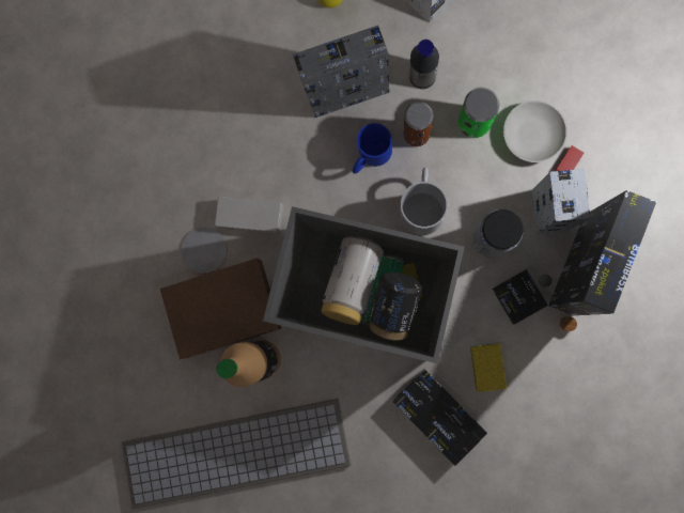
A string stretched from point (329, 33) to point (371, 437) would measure 0.8 m.
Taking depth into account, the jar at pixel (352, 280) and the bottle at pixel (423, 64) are 0.4 m apart.
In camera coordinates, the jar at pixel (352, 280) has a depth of 1.2 m.
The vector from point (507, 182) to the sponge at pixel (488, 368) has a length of 0.4 m.
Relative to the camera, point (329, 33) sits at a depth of 1.5 m.
